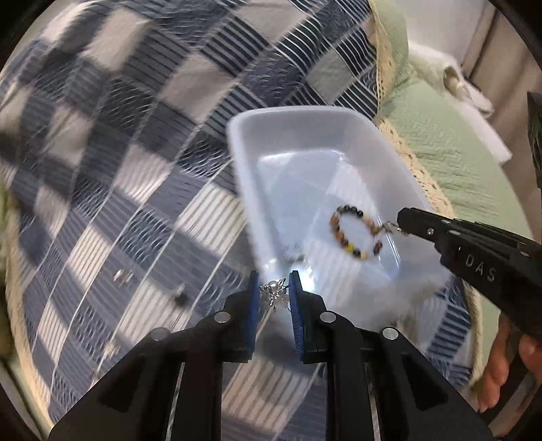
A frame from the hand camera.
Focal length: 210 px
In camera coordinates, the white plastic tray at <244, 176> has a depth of 19.7 cm.
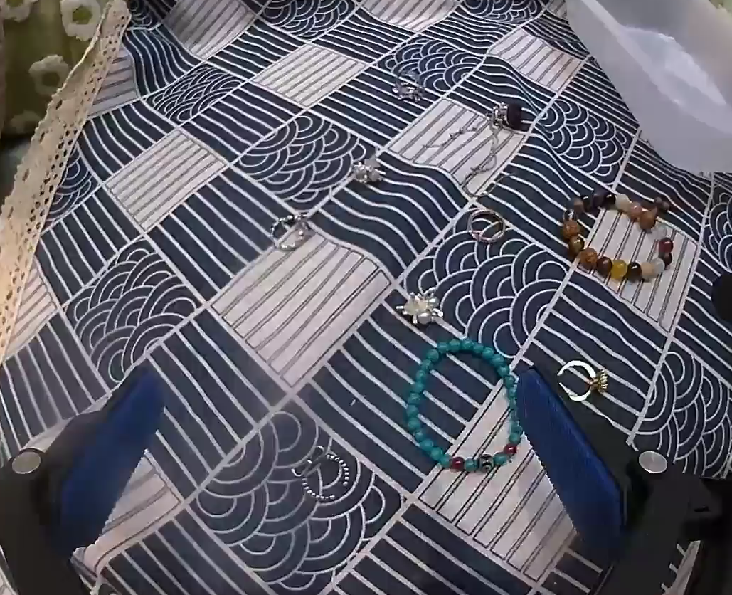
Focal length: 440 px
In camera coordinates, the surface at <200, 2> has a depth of 33.4 cm.
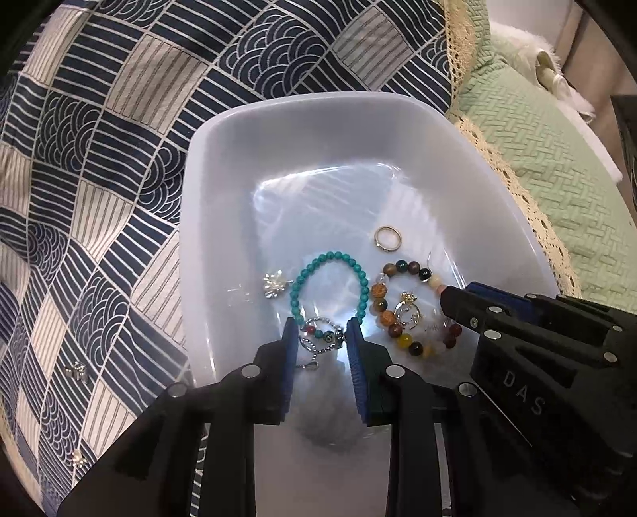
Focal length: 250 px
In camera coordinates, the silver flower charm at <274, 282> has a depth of 16.9 cm.
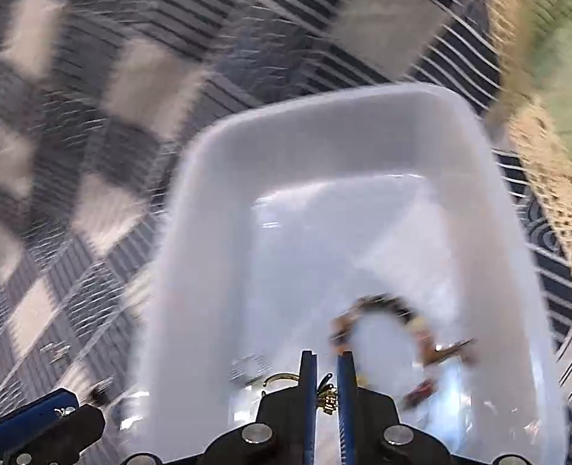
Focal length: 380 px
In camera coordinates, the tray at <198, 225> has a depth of 26.0 cm.
